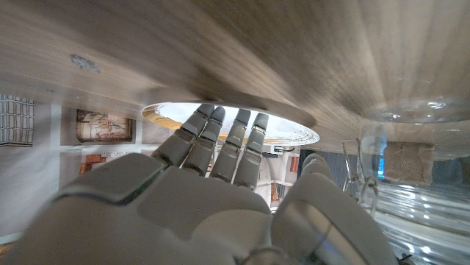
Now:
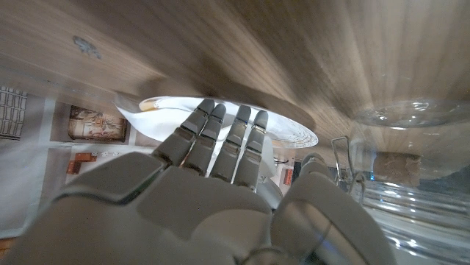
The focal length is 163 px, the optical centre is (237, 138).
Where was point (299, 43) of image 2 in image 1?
[308, 53]
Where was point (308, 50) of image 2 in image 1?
[316, 60]
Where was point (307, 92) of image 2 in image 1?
[316, 94]
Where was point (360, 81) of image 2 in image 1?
[374, 84]
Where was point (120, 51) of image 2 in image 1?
[119, 65]
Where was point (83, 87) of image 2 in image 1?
[86, 94]
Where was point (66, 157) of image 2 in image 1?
[77, 159]
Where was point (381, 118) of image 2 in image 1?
[394, 116]
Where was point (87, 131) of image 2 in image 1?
[95, 133]
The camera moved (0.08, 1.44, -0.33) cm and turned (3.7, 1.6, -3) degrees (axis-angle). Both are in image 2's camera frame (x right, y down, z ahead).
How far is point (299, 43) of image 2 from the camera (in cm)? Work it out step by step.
In image 1: (308, 53)
Lens distortion: small, but non-square pixels can throw off triangulation
Estimated depth ≈ 8.0 cm
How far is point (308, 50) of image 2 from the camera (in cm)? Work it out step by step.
In image 1: (316, 60)
Lens distortion: small, but non-square pixels can throw off triangulation
Estimated depth ≈ 8.4 cm
